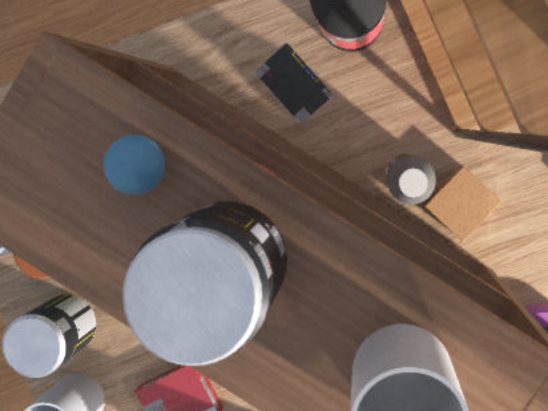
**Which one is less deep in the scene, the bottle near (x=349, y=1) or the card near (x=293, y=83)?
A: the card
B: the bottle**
B

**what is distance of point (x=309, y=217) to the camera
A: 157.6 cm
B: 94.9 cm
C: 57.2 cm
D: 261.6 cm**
C

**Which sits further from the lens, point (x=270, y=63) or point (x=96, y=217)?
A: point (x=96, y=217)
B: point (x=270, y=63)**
B

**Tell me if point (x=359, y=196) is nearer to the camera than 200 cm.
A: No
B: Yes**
B

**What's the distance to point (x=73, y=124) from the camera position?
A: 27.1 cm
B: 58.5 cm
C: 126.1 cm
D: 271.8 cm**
B

